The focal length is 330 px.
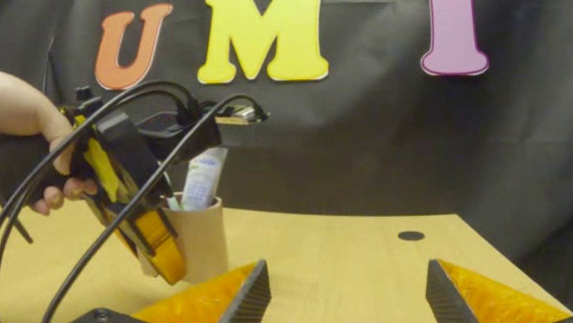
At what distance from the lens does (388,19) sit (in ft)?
2.065

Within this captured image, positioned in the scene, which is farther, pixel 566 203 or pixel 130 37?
pixel 130 37

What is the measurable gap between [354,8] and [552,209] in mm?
736

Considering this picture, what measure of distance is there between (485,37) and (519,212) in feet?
1.555

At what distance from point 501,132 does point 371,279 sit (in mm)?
471

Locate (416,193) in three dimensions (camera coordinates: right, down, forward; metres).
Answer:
(0.302, 0.091, 0.712)

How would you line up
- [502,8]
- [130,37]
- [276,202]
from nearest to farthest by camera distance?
[502,8] → [276,202] → [130,37]

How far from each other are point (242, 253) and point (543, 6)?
889 millimetres

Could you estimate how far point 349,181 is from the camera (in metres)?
0.748

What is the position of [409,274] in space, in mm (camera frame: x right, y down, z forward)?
(178, 204, 444)

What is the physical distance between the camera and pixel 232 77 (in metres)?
0.798

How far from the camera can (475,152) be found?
635mm

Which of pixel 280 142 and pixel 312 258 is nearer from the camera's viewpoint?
pixel 312 258

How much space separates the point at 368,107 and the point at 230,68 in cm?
37.6

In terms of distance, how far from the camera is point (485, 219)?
2.121 ft

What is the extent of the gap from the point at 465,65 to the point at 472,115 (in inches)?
5.09

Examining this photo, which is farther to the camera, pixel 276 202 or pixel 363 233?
pixel 276 202

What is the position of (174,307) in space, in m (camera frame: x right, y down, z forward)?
(-0.048, 0.068, 0.113)

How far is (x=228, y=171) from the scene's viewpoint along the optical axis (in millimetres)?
825

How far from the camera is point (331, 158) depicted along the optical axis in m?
0.744

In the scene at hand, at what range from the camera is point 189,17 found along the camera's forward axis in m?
0.844

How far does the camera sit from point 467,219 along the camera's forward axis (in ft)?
2.215

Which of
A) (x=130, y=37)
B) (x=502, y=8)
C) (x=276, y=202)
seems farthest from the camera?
(x=130, y=37)
